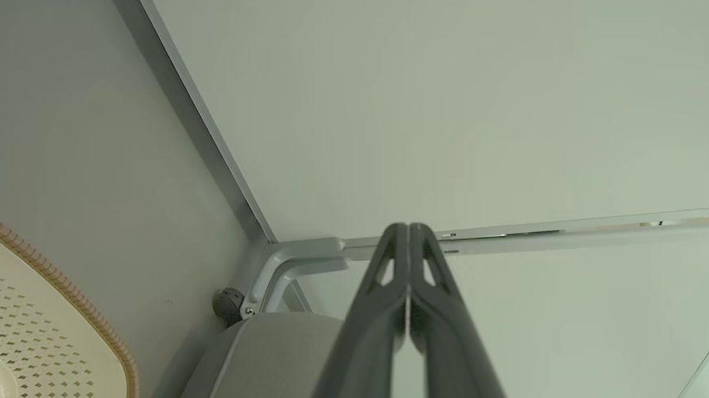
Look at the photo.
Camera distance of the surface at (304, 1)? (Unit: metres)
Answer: Estimated at 0.598 m.
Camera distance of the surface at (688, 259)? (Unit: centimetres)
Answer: 79.6 cm, roughly.
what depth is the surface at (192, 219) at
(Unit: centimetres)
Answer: About 78.9 cm.
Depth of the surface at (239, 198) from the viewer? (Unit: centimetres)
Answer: Its depth is about 95.4 cm.
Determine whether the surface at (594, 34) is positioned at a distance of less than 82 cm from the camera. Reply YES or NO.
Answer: YES.
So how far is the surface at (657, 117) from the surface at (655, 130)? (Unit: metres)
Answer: It comes to 0.025 m.
